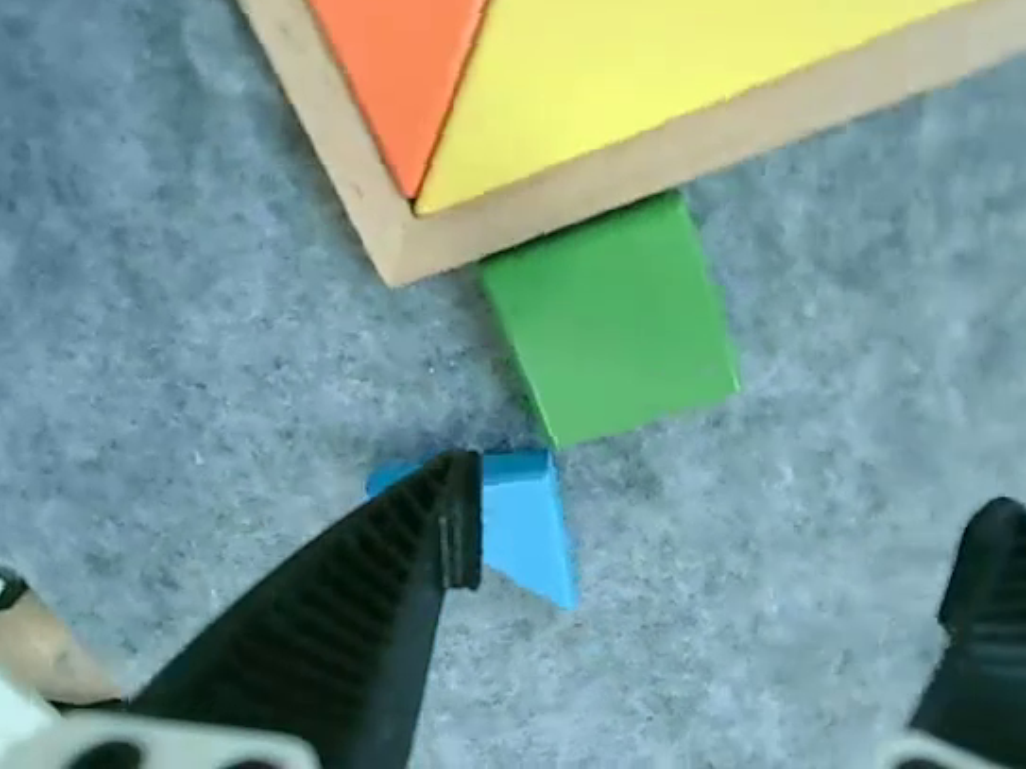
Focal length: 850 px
Width-wise, the green square seen at (609, 305) comes in at 34 millimetres.
Relative to the camera, the green square seen at (609, 305) sits at a depth of 138 millimetres.
The light blue triangle seen at (524, 543) has a depth from the camera of 158 millimetres.
